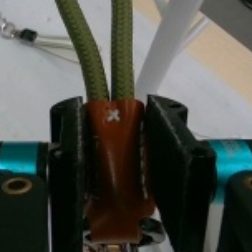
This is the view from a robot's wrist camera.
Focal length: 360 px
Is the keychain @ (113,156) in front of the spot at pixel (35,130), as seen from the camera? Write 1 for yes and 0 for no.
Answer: 1
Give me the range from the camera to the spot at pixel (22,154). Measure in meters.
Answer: 0.081
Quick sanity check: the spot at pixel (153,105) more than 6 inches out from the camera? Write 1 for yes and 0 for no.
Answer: 0
